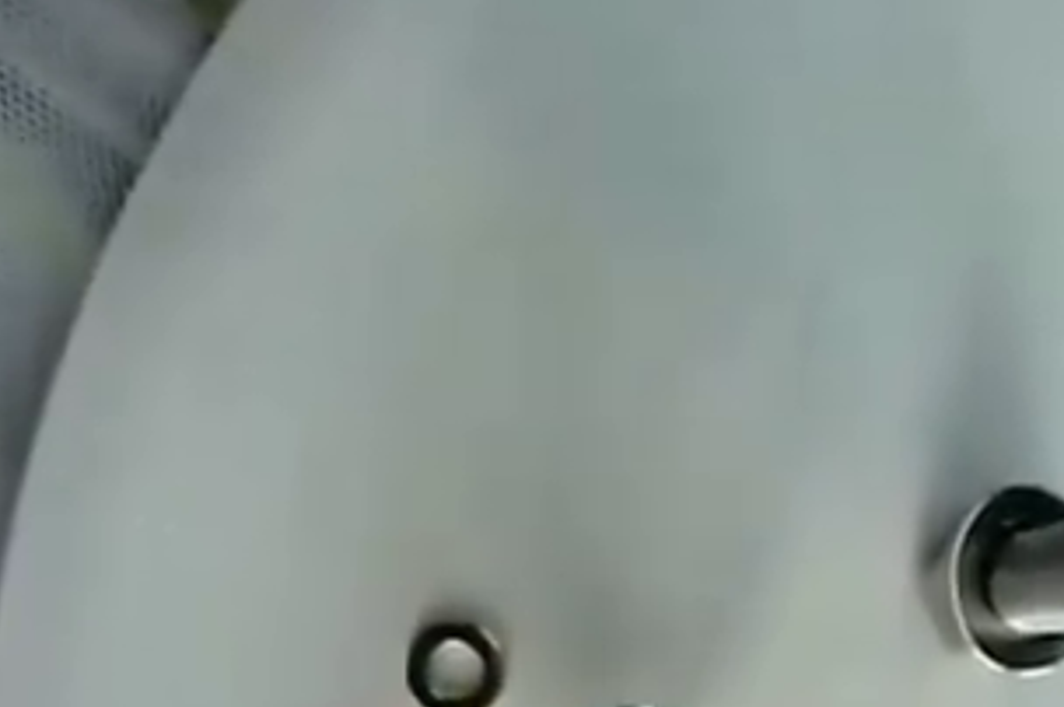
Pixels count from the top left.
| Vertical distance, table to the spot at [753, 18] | 0.0 cm |
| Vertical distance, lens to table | 14.3 cm |
